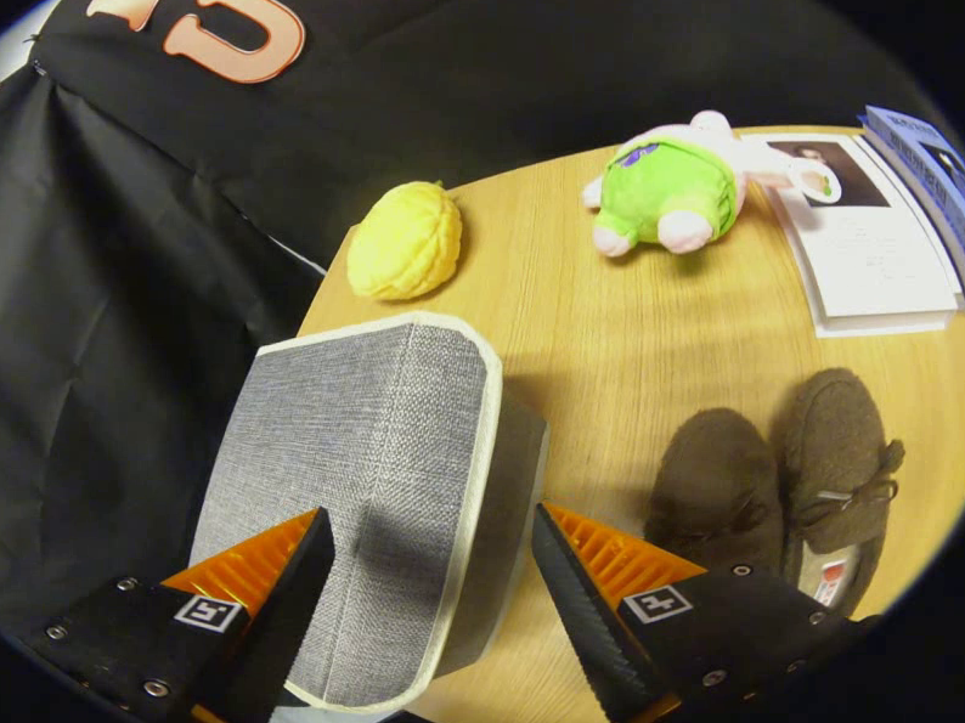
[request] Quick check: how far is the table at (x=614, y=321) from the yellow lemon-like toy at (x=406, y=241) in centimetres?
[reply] 24.2 cm or so.
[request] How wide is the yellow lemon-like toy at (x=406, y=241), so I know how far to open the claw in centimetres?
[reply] It measures about 13.1 cm.
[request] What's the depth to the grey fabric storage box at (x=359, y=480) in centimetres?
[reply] Close to 15.5 cm.
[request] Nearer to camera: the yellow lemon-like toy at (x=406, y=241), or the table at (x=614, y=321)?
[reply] Should be the table.
